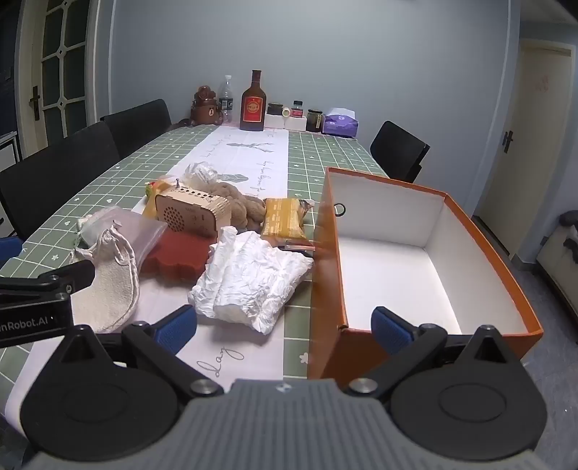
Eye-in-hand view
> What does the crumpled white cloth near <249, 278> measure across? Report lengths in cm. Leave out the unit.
10.1
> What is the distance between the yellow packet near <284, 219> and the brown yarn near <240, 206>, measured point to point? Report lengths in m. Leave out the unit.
0.068
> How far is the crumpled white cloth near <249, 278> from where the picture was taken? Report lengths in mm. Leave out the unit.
288
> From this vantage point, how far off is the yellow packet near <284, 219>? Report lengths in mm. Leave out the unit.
409
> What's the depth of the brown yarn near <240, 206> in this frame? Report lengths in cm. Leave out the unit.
39.8
